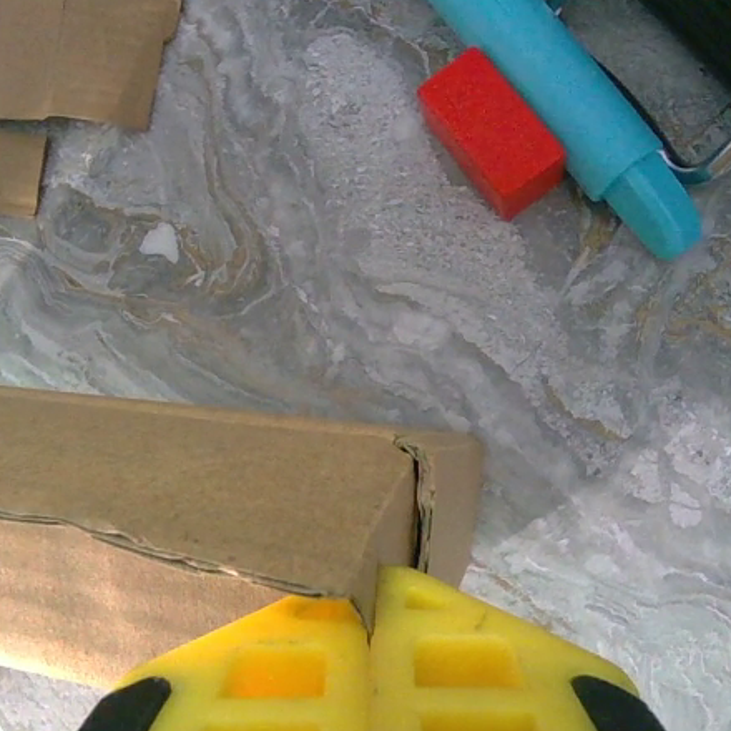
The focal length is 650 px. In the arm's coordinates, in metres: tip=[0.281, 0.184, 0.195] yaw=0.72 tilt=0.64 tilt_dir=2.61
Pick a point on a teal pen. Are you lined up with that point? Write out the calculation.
Teal pen: pixel (487, 2)
Going straight down, the gripper lands at: (466, 518)
Gap right in the picture ≈ 0.020 m
Gap up in the picture ≈ 0.199 m
Picture right, in the arm's axes = (cos(yaw), sin(yaw)) = (cos(0.72), sin(0.72)) = (0.752, 0.659)
Picture up, in the arm's axes = (-sin(yaw), cos(yaw)) = (-0.659, 0.752)
Move = gap right · picture right + gap up · picture up = 0.020 · (0.752, 0.659) + 0.199 · (-0.659, 0.752) = (-0.116, 0.163) m
New position = tip + move = (0.281, 0.184) + (-0.116, 0.163) = (0.165, 0.347) m
Distance to move = √((-0.116)² + 0.163²) = 0.200 m
Lined up (within 0.02 m)? 0.200 ≥ 0.02, so no
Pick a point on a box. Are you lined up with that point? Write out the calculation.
Box: pixel (67, 535)
Going straight down, the gripper lands at: (466, 518)
Gap right in the picture ≈ -0.056 m
Gap up in the picture ≈ 0.009 m, ignoring height (the point only appears below the landing spot because of the viewpoint)
Picture right, in the arm's axes = (cos(yaw), sin(yaw)) = (cos(0.72), sin(0.72)) = (0.752, 0.659)
Picture up, in the arm's axes = (-sin(yaw), cos(yaw)) = (-0.659, 0.752)
Move = gap right · picture right + gap up · picture up = -0.056 · (0.752, 0.659) + 0.009 · (-0.659, 0.752) = (-0.048, -0.030) m
New position = tip + move = (0.281, 0.184) + (-0.048, -0.030) = (0.233, 0.154) m
Distance to move = √((-0.048)² + (-0.030)²) = 0.057 m
Lined up (within 0.02 m)? 0.057 ≥ 0.02, so no
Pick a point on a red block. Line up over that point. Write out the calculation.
Red block: pixel (514, 160)
Going straight down, the gripper lands at: (466, 518)
Gap right in the picture ≈ 0.026 m
Gap up in the picture ≈ 0.136 m
Picture right, in the arm's axes = (cos(yaw), sin(yaw)) = (cos(0.72), sin(0.72)) = (0.752, 0.659)
Picture up, in the arm's axes = (-sin(yaw), cos(yaw)) = (-0.659, 0.752)
Move = gap right · picture right + gap up · picture up = 0.026 · (0.752, 0.659) + 0.136 · (-0.659, 0.752) = (-0.070, 0.119) m
New position = tip + move = (0.281, 0.184) + (-0.070, 0.119) = (0.211, 0.303) m
Distance to move = √((-0.070)² + 0.119²) = 0.138 m
Lined up before the move (within 0.02 m)? 0.138 ≥ 0.02, so no
